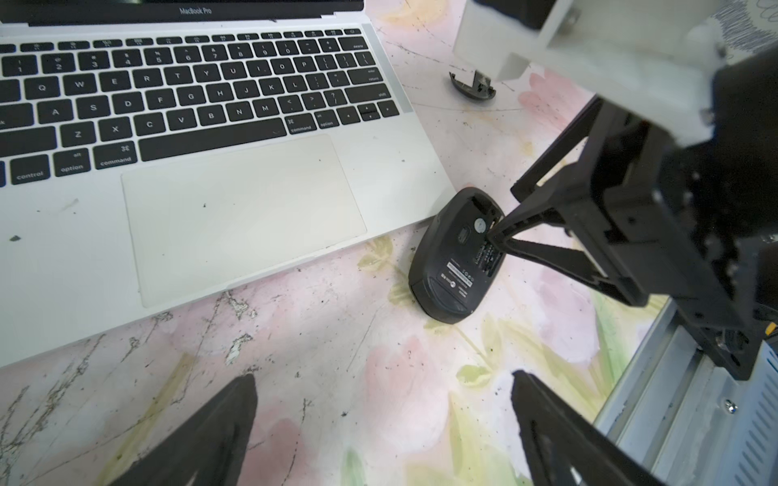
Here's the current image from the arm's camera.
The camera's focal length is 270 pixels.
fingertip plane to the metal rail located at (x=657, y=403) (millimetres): 77
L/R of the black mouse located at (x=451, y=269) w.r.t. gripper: right
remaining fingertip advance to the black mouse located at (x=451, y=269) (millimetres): 91
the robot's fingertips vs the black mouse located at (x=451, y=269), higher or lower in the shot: lower
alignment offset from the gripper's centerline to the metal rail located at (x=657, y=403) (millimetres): right: 222; down: 126
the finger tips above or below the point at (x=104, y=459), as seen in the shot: above
